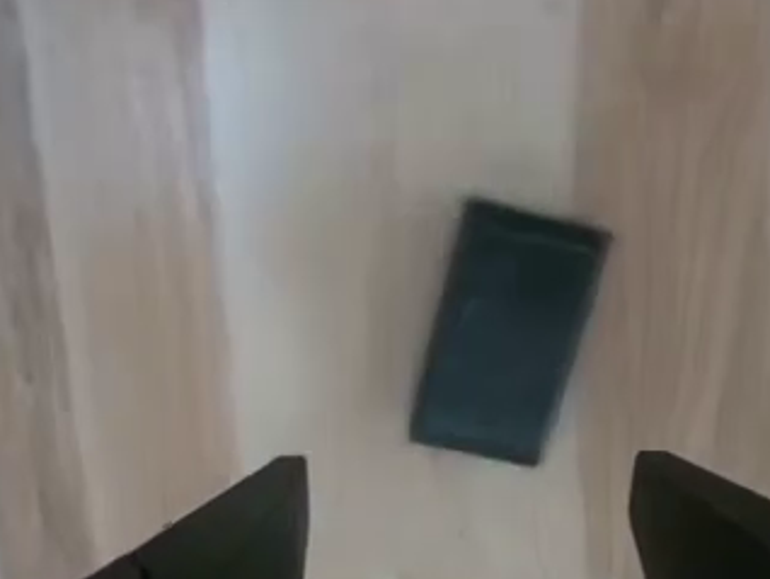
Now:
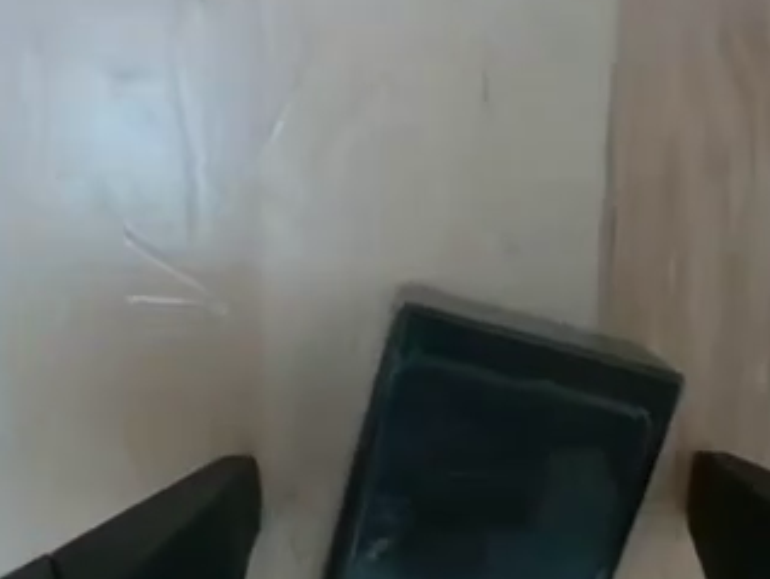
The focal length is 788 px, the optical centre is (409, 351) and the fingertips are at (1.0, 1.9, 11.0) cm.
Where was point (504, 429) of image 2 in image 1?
[521, 259]
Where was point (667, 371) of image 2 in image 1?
[606, 231]
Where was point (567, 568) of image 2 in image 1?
[554, 332]
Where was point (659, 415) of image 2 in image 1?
[600, 250]
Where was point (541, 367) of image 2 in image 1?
[538, 228]
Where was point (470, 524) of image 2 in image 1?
[505, 310]
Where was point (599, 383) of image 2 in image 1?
[567, 235]
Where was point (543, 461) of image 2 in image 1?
[541, 275]
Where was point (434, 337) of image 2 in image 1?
[485, 213]
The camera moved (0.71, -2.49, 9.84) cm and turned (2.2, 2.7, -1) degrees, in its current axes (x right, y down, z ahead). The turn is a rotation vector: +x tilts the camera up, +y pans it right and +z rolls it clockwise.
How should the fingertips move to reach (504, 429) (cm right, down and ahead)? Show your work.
Match in image 1: (521, 259)
Lens distortion: small
Corrected for the turn = (521, 259) rotated by (-2.2, -2.7, 1) degrees = (484, 292)
Shift in y = 292 − 429 = -137 px
Pixels from centre = 292 − 351 = -59 px
Depth = (focal length × move down − pixels from centre × move ahead) / shift = (788 × (-2.49) − (-59) × 9.84) / (-137) = (-1962.12 − (-580.56)) / (-137) = -1381.56 / (-137) = 10.1 cm
Right of the camera = (x − centre x) × depth / focal length = (504 − 409) × 10.1 / 788 = 1.2 cm
Down from the camera = (y − centre y) × depth / focal length = (429 − 351) × 10.1 / 788 = 1.0 cm
From the fingertips = (right, down, depth) − fingertips = (1.2, 1.0, 10.1) − (1.0, 1.9, 11.0) = (0.2, -0.9, -0.9) cm
Between the fingers? maybe
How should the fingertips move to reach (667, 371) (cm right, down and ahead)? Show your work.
Match in image 1: (606, 231)
Lens distortion: small
Corrected for the turn = (606, 231) rotated by (-2.2, -2.7, 1) degrees = (568, 266)
Shift in y = 266 − 371 = -105 px
Pixels from centre = 266 − 351 = -85 px
Depth = (focal length × move down − pixels from centre × move ahead) / shift = (788 × (-2.49) − (-85) × 9.84) / (-105) = (-1962.12 − (-836.4)) / (-105) = -1125.72 / (-105) = 10.7 cm
Right of the camera = (x − centre x) × depth / focal length = (667 − 409) × 10.7 / 788 = 3.5 cm
Down from the camera = (y − centre y) × depth / focal length = (371 − 351) × 10.7 / 788 = 0.3 cm
From the fingertips = (right, down, depth) − fingertips = (3.5, 0.3, 10.7) − (1.0, 1.9, 11.0) = (2.5, -1.6, -0.3) cm
Between the fingers? maybe
